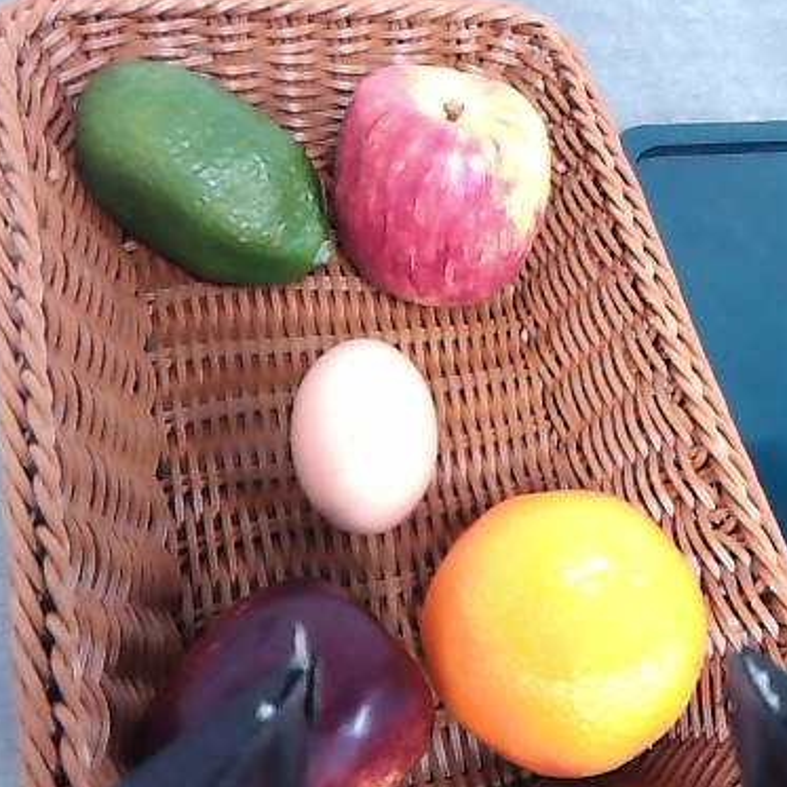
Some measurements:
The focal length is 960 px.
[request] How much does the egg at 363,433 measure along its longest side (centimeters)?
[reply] About 5.9cm.
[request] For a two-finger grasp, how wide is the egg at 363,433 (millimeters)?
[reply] About 42mm.
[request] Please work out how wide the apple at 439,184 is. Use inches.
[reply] About 2.7in.
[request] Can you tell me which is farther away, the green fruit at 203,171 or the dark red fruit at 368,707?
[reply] The green fruit.
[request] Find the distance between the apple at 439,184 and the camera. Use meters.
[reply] About 0.288m.
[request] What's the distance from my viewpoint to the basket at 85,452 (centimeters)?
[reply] About 25.1cm.
